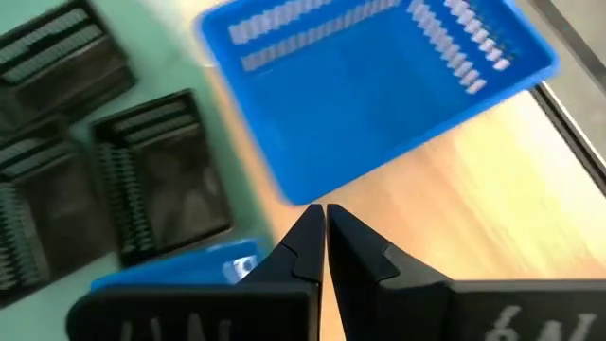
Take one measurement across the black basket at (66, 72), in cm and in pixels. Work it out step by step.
Actual span ≈ 11.5 cm
Edges: (28, 22), (76, 118)
Span in pixels = √((76 - 28)² + (118 - 22)²) = 107 px
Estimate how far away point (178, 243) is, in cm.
32.3
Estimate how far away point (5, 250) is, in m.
0.309
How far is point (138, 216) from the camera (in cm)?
32.8
